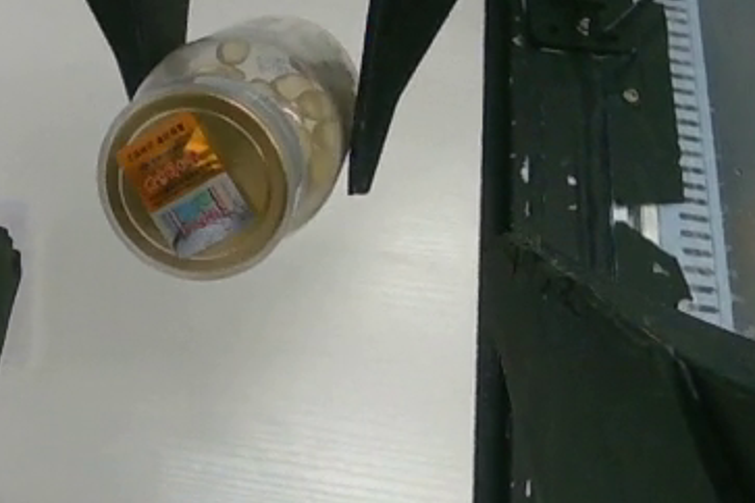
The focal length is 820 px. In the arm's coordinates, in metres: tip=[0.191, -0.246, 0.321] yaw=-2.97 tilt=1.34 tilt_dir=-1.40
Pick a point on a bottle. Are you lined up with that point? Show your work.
Bottle: pixel (221, 156)
Spot straight below the gripper: (250, 267)
Offset right in the image ≈ -0.006 m
Offset up in the image ≈ 0.018 m
Image right, in the arm's axes = (cos(yaw), sin(yaw)) = (cos(-2.97), sin(-2.97)) = (-0.985, -0.171)
Image up, in the arm's axes = (-sin(yaw), cos(yaw)) = (0.171, -0.985)
Move = offset right * image right + offset up * image up = -0.006 * (-0.985, -0.171) + 0.018 * (0.171, -0.985) = (0.009, -0.017) m
New position = tip + move = (0.191, -0.246) + (0.009, -0.017) = (0.200, -0.263) m
Distance to move = sqrt(0.009^2 + (-0.017)^2) = 0.019 m
Lined up (within 0.02 m)? 0.019 < 0.02, so yes
